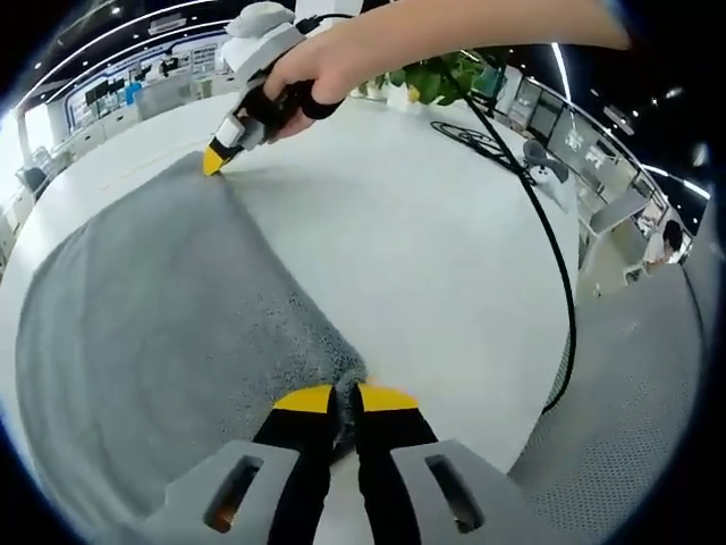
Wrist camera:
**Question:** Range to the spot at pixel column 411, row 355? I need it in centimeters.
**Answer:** The camera is 14.2cm from the spot at pixel column 411, row 355.

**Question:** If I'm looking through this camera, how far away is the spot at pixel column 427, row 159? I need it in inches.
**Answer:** Somewhere near 13.4in.

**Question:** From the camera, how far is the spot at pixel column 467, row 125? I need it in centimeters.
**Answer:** Roughly 67.5cm.

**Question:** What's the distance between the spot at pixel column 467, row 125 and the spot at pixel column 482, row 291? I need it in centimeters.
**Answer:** I'd say 80.3cm.

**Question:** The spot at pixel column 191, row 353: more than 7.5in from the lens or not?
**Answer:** no

